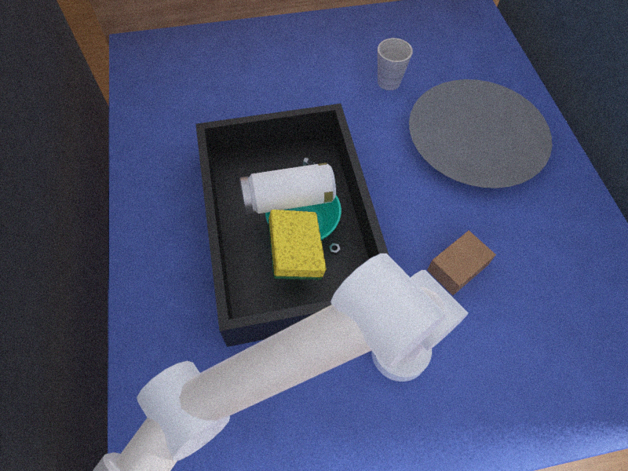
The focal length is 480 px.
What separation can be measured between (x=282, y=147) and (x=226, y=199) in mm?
153

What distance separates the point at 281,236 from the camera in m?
0.716

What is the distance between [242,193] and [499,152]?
50.0 cm

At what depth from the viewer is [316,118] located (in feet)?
2.858

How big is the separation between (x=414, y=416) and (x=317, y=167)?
0.393 meters

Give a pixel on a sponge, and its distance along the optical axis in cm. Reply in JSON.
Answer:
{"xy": [296, 245], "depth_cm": 71.3}

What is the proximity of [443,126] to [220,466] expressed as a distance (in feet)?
2.320

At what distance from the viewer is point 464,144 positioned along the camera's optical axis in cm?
91.8

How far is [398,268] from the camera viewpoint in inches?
15.56

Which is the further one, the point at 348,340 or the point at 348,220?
the point at 348,220

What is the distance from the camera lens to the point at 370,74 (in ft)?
3.323

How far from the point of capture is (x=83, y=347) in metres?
0.829

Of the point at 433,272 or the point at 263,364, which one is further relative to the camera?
the point at 433,272

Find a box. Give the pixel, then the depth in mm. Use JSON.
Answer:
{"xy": [461, 262], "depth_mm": 756}

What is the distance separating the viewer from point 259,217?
2.732ft

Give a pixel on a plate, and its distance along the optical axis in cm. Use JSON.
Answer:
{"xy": [480, 133], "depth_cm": 93.2}

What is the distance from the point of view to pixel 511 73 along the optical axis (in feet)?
3.351

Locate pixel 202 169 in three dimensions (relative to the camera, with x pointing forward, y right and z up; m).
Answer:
(0.792, -0.182, 0.109)

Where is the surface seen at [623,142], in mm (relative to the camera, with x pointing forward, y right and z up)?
(897, 576, 173)

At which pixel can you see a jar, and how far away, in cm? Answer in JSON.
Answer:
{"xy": [288, 188], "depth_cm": 73.9}

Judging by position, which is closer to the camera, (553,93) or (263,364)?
(263,364)
